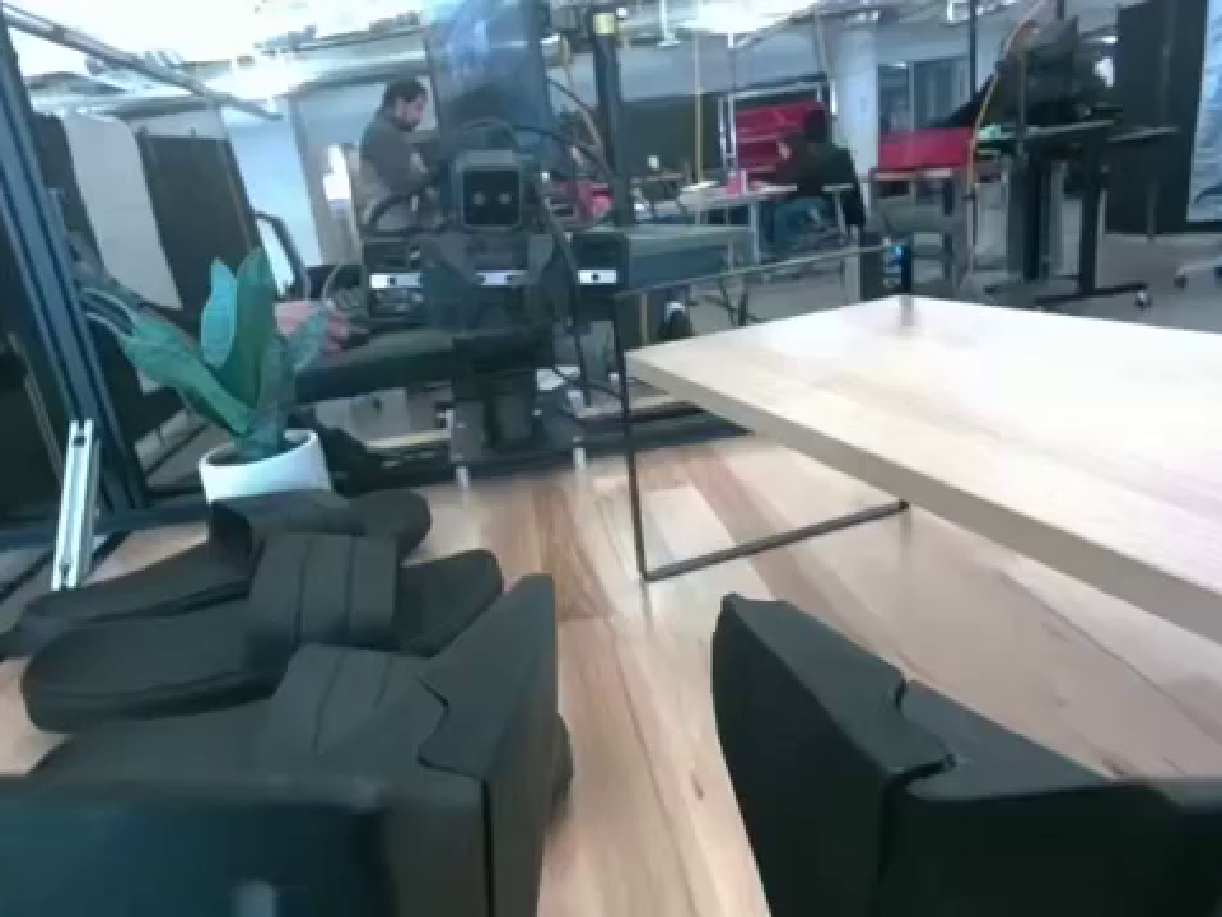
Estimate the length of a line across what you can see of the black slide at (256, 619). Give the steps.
True size ≈ 26.5 cm
Edges: (25, 680), (493, 558)
Size in pixels = sqrt((493 - 25)^2 + (680 - 558)^2) = 484 px
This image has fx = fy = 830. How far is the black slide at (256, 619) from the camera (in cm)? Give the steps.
Distance = focal length * true size / size in pixels = 830 * 26.5 / 484 = 45.4 cm
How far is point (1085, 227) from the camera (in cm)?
437.4
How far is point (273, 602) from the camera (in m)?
0.429
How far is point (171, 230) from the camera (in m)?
3.928
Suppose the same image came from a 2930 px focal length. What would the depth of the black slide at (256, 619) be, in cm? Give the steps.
Distance = focal length * true size / size in pixels = 2930 * 26.5 / 484 = 160.4 cm
